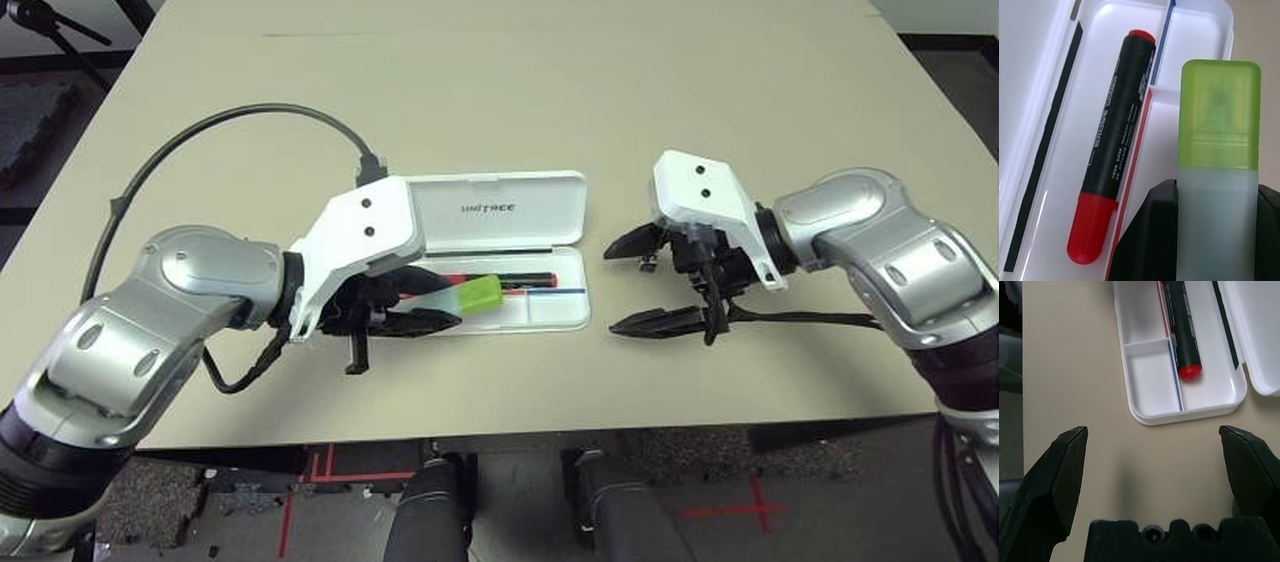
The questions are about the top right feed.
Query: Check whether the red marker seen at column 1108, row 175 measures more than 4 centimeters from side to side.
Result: No
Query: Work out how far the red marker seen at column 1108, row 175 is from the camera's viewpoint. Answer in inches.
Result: 7 inches
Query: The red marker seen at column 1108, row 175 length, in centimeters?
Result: 12 centimeters
